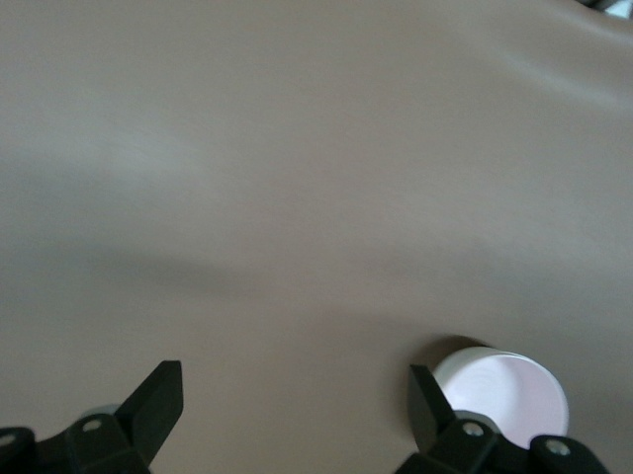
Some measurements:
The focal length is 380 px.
**Test item: indicate whether the white bowl @ (449,362) is located left or right of the gripper.**
right

**How far ahead of the fingertips, in the direction they point, is the white bowl @ (449,362)? In centimetres, please.**
18.9

